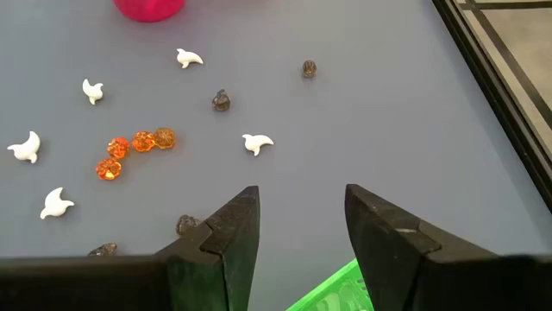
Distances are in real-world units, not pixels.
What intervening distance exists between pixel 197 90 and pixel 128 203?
0.153 meters

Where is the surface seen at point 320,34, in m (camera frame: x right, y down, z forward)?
(0.066, -0.174, 0.401)

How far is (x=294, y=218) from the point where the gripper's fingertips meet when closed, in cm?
17.7

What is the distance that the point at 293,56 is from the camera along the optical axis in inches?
14.91

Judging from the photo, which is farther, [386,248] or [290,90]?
[290,90]

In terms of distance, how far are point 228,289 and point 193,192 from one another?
9.21 inches

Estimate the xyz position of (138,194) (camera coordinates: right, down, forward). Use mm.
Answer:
(-137, 39, 283)

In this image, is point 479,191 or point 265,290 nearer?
point 265,290

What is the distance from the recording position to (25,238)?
0.259 m

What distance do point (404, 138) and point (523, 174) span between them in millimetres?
138

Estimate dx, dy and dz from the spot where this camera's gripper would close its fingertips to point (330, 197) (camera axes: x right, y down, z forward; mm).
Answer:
(48, 24, 183)

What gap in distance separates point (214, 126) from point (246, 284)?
25.8cm

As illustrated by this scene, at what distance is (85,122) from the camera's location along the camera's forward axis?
31.8cm

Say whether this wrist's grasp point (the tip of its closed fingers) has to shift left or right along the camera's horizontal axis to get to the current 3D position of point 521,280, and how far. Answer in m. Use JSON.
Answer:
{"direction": "right", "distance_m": 0.022}

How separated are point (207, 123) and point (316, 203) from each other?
0.497 ft

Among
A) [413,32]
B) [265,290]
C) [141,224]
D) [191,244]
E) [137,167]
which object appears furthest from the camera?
[413,32]

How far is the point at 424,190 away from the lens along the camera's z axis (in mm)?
301

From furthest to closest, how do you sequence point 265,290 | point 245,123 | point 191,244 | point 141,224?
point 245,123 → point 141,224 → point 265,290 → point 191,244

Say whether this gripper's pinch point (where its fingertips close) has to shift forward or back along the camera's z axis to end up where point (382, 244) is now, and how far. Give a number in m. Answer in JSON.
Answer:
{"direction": "back", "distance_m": 0.033}

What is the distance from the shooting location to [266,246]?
0.267 m

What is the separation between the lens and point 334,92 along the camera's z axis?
0.354 meters

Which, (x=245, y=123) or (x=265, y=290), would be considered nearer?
(x=265, y=290)

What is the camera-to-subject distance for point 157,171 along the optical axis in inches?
11.62

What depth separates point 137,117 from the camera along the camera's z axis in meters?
0.324

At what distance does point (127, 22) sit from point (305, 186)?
339 mm

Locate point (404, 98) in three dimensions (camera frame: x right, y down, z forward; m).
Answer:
(0.166, -0.073, 0.356)

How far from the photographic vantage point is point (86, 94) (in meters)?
0.326
